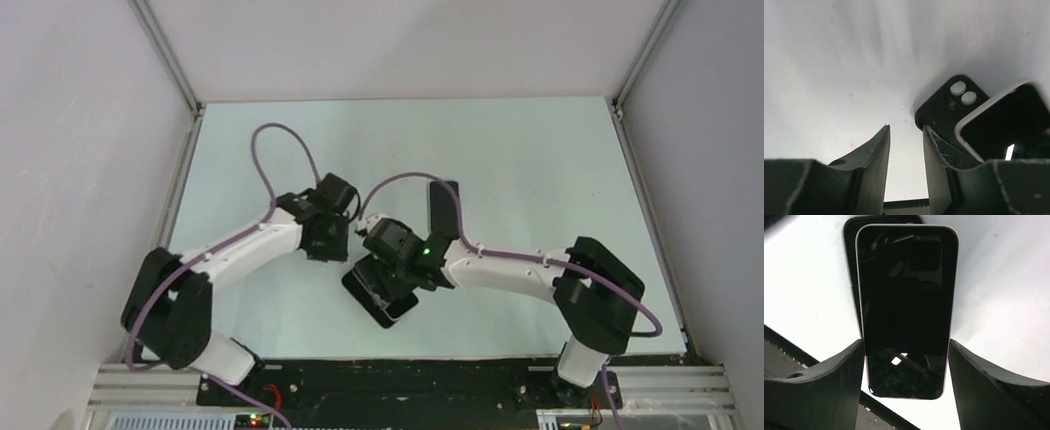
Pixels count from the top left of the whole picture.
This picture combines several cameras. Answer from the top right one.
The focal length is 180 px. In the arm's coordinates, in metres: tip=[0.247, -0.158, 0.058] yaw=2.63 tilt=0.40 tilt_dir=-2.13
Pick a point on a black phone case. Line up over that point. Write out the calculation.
Black phone case: at (942, 112)
Where the gripper would land: (905, 103)
Error right in the picture ≈ 0.040 m
Error up in the picture ≈ -0.007 m
Picture right, in the arm's axes = (cos(yaw), sin(yaw)) = (cos(2.63), sin(2.63)) = (-0.872, 0.490)
Picture up, in the arm's axes = (-sin(yaw), cos(yaw)) = (-0.490, -0.872)
Move = error right * picture right + error up * picture up = 0.040 * (-0.872, 0.490) + (-0.007) * (-0.490, -0.872) = (-0.031, 0.026) m
Target = tip + move = (0.247, -0.158) + (-0.031, 0.026) = (0.216, -0.132) m
Length of the move = sqrt((-0.031)^2 + 0.026^2) = 0.040 m
Lined up before moving (within 0.02 m)? 0.040 >= 0.02, so no
